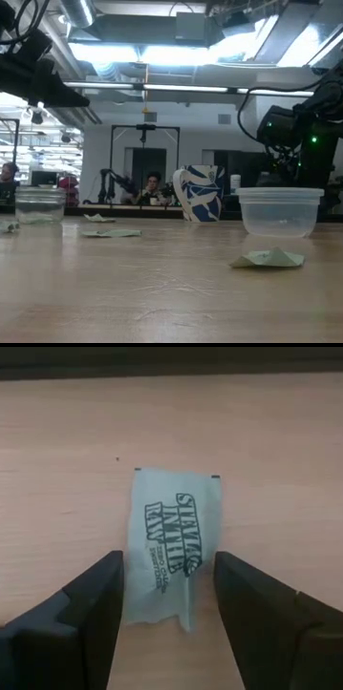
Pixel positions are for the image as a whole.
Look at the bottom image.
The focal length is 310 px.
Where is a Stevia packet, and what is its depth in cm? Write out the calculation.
Pixel: (172, 541)
Edge pixels: (164, 619), (180, 472)
Apparent size = √((180 - 164)² + (619 - 472)²) = 148 px
True size ≈ 5.5 cm
Distance = focal length · true size / apparent size = 310 · 5.5 / 148 = 11.5 cm
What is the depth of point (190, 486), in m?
0.119
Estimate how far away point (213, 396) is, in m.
0.132
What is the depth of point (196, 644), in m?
0.105
